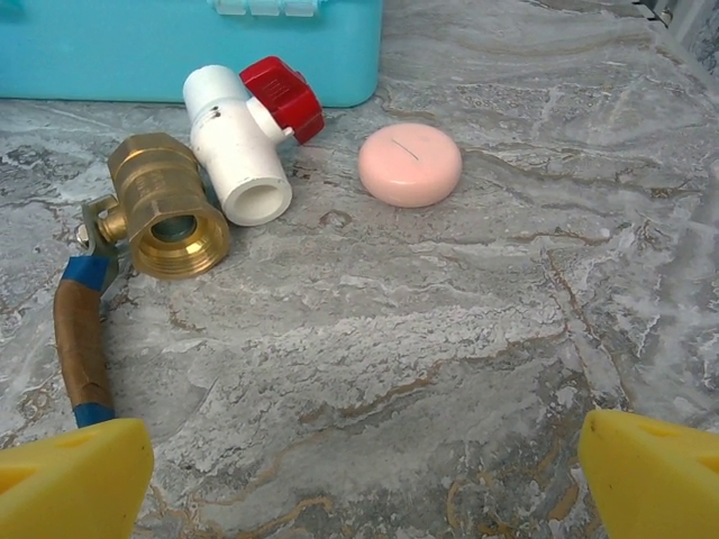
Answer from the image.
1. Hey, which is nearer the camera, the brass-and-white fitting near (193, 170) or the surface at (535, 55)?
The brass-and-white fitting near (193, 170) is nearer the lens.
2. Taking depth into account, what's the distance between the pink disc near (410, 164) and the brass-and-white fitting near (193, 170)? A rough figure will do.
They're about 10 cm apart.
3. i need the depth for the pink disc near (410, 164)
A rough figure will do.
I'd say 20 cm.
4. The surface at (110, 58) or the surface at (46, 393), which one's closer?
That would be the surface at (46, 393).
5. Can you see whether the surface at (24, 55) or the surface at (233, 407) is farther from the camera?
Looks like the surface at (24, 55).
